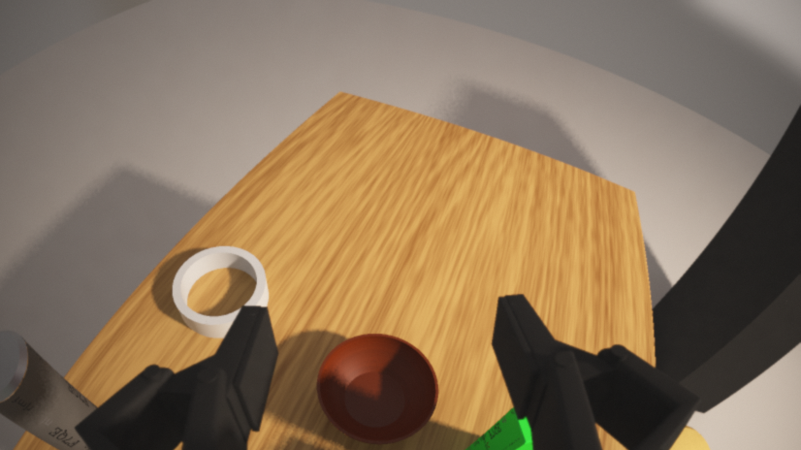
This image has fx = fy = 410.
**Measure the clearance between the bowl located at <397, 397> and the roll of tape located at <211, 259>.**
3.4 inches

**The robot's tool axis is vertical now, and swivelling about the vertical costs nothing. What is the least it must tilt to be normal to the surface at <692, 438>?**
0°

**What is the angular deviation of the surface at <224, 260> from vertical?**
0°

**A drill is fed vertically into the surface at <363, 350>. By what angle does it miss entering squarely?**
57°

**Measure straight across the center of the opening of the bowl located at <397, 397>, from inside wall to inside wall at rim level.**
3.6 inches

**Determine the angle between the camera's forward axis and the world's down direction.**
46°

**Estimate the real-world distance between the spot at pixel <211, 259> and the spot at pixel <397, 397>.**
8.9 inches

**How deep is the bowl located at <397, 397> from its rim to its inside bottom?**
1.2 inches

